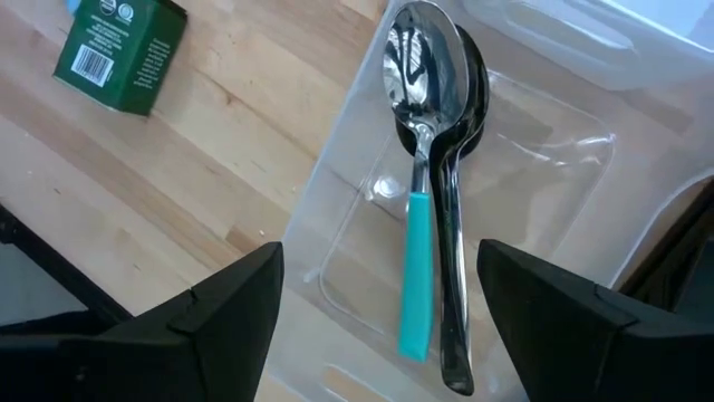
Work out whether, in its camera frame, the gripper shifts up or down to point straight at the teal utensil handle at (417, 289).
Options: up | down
down
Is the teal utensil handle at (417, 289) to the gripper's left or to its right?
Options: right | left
right
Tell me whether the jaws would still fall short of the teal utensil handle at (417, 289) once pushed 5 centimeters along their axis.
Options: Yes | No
Yes
